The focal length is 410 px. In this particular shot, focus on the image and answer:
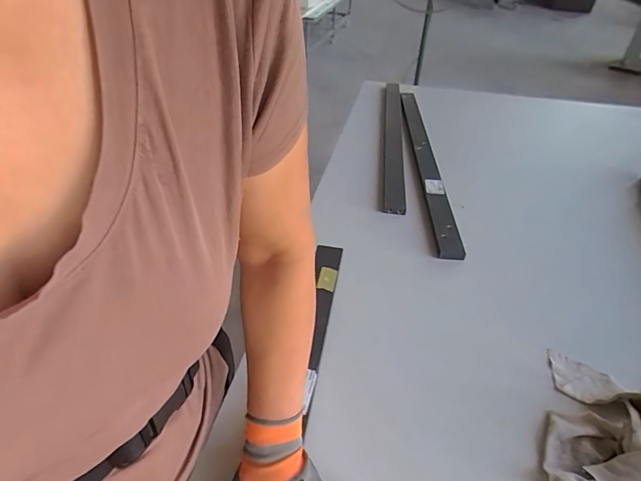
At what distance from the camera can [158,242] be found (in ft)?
0.724

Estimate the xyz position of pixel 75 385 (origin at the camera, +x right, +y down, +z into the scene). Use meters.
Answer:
(-0.130, 0.077, 0.215)

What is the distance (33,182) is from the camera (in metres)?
0.181

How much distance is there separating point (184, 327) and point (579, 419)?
57.9 centimetres

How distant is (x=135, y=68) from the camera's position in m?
0.184

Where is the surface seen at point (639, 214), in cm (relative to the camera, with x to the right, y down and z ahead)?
(92.9, -7.7, 118.3)

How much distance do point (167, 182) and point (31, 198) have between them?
5.9 centimetres

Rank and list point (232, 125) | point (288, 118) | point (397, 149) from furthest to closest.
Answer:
point (397, 149) > point (288, 118) > point (232, 125)

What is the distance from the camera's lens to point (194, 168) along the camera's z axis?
223 millimetres

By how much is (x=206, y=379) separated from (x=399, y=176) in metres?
0.804

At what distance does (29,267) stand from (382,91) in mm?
1607

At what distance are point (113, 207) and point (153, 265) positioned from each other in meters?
0.041

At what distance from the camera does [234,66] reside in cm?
21.4

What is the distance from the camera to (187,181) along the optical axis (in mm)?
220

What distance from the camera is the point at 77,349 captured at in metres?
0.208

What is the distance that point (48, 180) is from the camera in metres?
0.185

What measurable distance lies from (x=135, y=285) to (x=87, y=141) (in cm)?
7.8

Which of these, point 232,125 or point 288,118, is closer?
point 232,125

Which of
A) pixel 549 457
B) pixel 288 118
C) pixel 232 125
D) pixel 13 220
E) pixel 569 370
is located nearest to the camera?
pixel 13 220

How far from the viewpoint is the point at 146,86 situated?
0.620 feet

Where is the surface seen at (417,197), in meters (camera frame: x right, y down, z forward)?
(0.245, -0.110, 1.028)

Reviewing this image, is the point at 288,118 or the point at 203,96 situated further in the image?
the point at 288,118

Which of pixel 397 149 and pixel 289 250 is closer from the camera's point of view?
pixel 289 250
